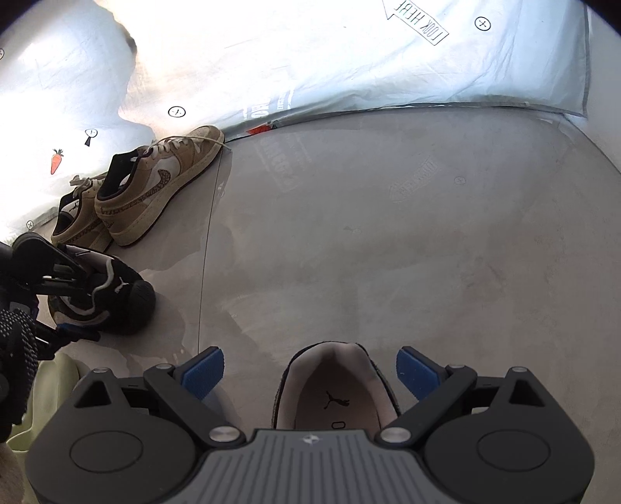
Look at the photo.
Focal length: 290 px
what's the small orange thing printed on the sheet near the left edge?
a carrot
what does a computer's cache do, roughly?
It keeps recently or frequently used data somewhere quick to reach so it doesn't have to be fetched from slower storage each time.
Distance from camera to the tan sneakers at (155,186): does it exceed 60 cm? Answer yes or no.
no
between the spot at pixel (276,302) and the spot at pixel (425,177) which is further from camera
the spot at pixel (425,177)
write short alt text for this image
A gripper's view of several shoes on a smooth grey surface, with a pale printed sheet along the back.
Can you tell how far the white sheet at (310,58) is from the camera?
33.8 cm
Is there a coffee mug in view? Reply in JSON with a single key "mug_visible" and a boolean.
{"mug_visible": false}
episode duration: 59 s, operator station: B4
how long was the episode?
The episode lasted 59 s.
